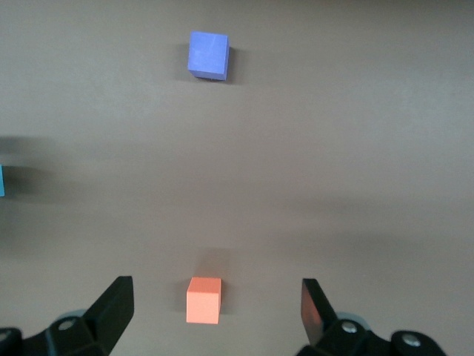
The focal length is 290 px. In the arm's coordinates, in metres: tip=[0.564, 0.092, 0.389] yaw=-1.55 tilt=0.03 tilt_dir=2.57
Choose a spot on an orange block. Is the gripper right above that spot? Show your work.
Orange block: pixel (204, 300)
Spot straight below the gripper: (235, 180)
Gap right in the image ≈ -0.060 m
Gap up in the image ≈ -0.219 m
Image right, in the arm's axes = (cos(yaw), sin(yaw)) = (cos(-1.55), sin(-1.55)) = (0.021, -1.000)
Image up, in the arm's axes = (-sin(yaw), cos(yaw)) = (1.000, 0.021)
Move = gap right * image right + gap up * image up = -0.060 * (0.021, -1.000) + (-0.219) * (1.000, 0.021) = (-0.220, 0.055) m
Goal = tip + move = (0.564, 0.092) + (-0.220, 0.055) = (0.344, 0.147) m
Distance to move = sqrt((-0.220)^2 + 0.055^2) = 0.227 m
Lined up (within 0.02 m)? 0.227 >= 0.02, so no
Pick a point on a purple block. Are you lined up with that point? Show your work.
Purple block: pixel (208, 55)
Spot straight below the gripper: (235, 180)
Gap right in the image ≈ -0.040 m
Gap up in the image ≈ 0.215 m
Image right, in the arm's axes = (cos(yaw), sin(yaw)) = (cos(-1.55), sin(-1.55)) = (0.021, -1.000)
Image up, in the arm's axes = (-sin(yaw), cos(yaw)) = (1.000, 0.021)
Move = gap right * image right + gap up * image up = -0.040 * (0.021, -1.000) + 0.215 * (1.000, 0.021) = (0.214, 0.045) m
Goal = tip + move = (0.564, 0.092) + (0.214, 0.045) = (0.778, 0.137) m
Distance to move = sqrt(0.214^2 + 0.045^2) = 0.219 m
Lined up (within 0.02 m)? 0.219 >= 0.02, so no
